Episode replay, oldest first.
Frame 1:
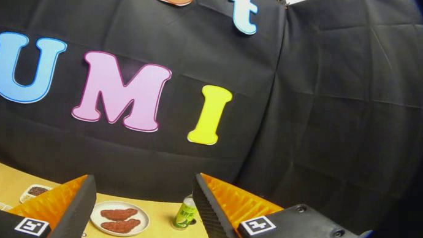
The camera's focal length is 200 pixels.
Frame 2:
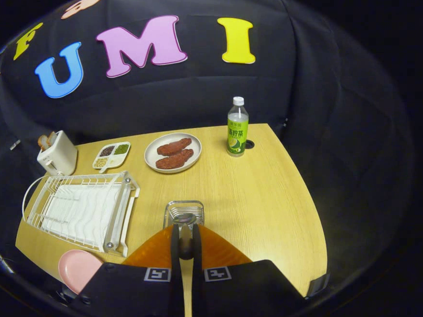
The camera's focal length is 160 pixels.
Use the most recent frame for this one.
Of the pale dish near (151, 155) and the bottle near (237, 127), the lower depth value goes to the bottle.
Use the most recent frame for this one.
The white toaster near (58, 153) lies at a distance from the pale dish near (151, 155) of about 39 cm.
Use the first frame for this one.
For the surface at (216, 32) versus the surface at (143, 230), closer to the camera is the surface at (143, 230).
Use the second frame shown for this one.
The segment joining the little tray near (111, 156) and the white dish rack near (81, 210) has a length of 28 cm.
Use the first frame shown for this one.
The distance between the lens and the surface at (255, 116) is 106 cm.
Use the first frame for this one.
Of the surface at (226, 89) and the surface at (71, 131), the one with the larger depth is the surface at (226, 89).
